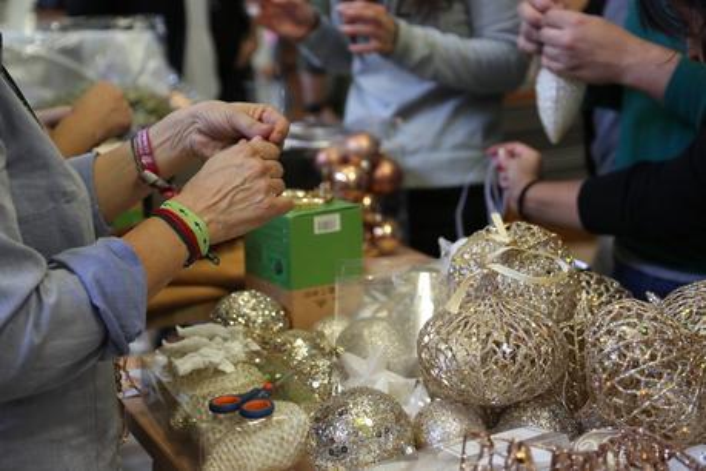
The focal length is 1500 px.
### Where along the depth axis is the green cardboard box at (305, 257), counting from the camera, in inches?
65.0 inches

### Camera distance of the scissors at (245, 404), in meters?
1.306 meters

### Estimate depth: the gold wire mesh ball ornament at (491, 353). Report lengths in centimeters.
124.9 centimeters

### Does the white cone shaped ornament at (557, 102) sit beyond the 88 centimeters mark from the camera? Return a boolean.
true

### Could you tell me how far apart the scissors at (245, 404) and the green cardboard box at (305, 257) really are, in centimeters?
36.9 centimeters

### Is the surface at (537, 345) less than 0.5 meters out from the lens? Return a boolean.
false

